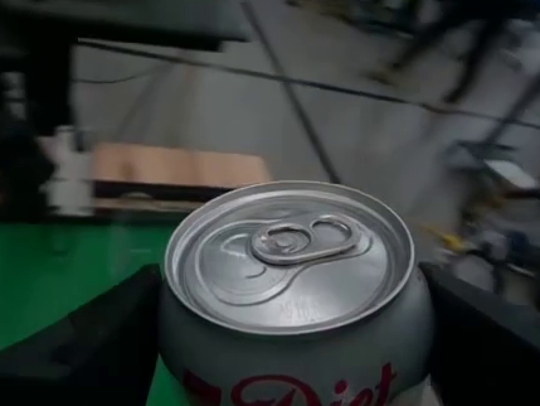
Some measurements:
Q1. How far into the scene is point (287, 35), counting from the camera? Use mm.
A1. 3207 millimeters

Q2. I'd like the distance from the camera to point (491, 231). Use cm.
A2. 226.7 centimeters

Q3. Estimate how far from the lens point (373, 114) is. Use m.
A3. 2.825 meters

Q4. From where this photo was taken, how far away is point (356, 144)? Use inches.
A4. 98.5 inches

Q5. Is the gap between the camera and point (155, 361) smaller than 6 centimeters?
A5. no

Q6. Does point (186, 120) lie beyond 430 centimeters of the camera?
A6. no

